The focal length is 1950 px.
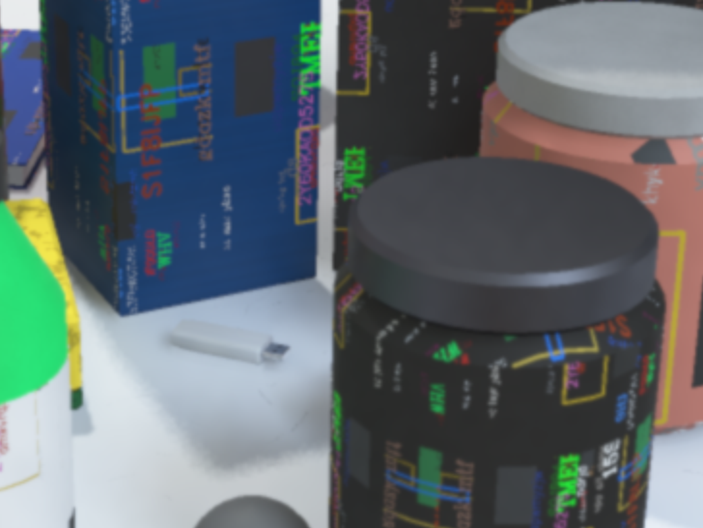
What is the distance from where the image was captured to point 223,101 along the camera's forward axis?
0.63 metres

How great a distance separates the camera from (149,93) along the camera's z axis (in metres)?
0.61

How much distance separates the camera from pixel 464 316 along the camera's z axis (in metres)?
0.43

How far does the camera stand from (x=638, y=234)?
44.3 cm

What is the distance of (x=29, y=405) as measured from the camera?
43.4cm

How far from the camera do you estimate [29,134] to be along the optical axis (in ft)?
2.50
